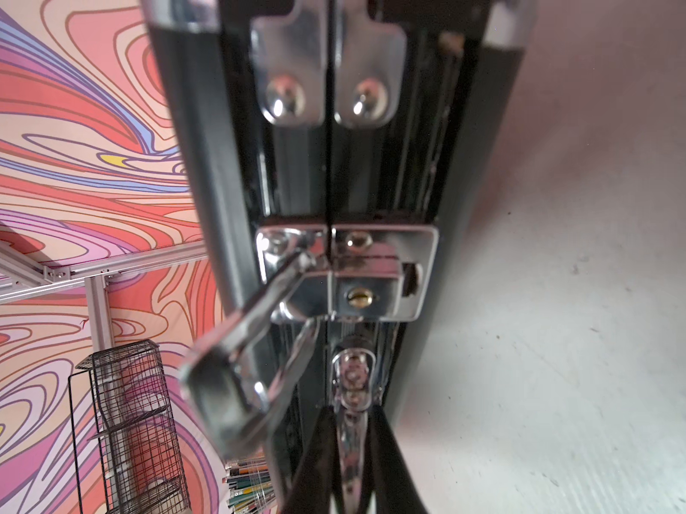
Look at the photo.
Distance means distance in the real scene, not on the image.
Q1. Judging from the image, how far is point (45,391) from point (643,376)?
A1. 842 millimeters

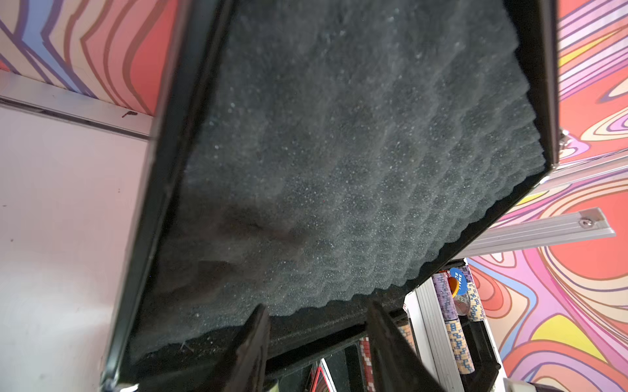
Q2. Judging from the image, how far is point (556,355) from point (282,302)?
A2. 763 millimeters

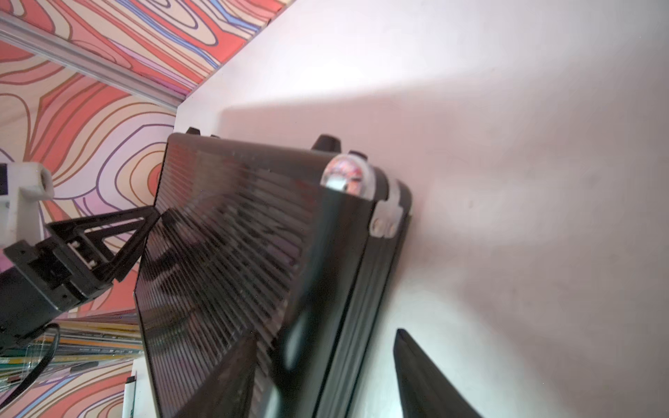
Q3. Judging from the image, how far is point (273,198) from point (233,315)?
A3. 64 millimeters

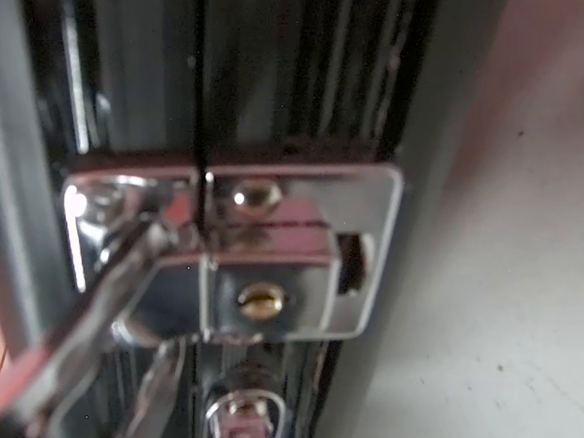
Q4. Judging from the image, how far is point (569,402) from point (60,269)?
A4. 127 millimeters

